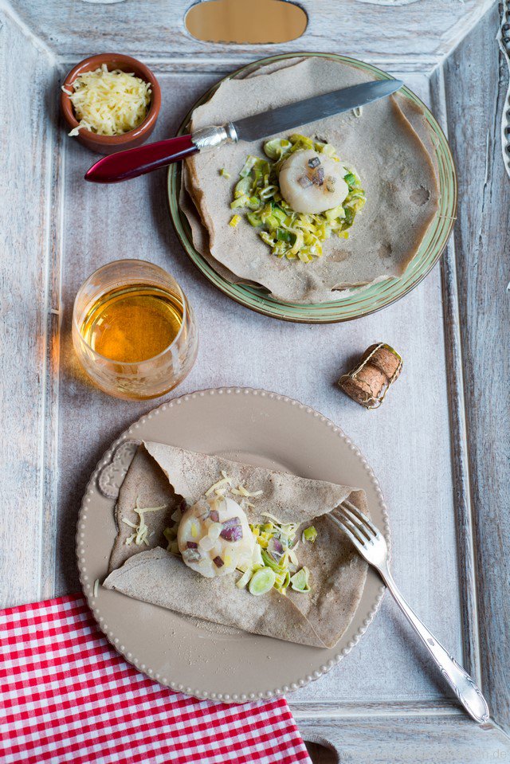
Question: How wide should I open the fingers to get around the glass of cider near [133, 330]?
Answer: 86 mm

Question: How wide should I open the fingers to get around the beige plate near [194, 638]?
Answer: 213 mm

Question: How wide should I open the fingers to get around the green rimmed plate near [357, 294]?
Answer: 199 mm

